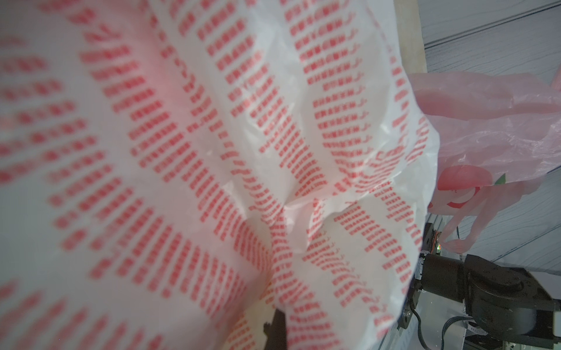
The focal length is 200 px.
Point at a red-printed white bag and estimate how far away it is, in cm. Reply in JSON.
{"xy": [226, 105], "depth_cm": 5.1}
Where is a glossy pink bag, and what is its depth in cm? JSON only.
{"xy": [493, 117], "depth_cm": 21.6}
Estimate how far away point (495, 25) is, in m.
0.38
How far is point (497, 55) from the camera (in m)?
0.40
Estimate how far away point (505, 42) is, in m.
0.38
